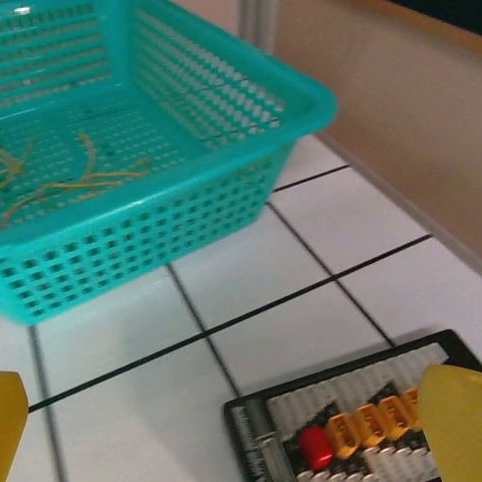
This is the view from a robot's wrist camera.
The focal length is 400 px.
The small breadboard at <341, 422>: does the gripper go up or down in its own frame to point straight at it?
down

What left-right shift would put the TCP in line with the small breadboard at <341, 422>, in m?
right 0.061 meters

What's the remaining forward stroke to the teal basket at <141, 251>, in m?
approx. 0.152 meters

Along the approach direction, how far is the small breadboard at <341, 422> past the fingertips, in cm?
approx. 6.4 centimeters

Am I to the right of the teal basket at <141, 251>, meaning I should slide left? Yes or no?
yes

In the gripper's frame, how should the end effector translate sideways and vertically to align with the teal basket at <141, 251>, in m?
left 0.046 meters, down 0.042 meters

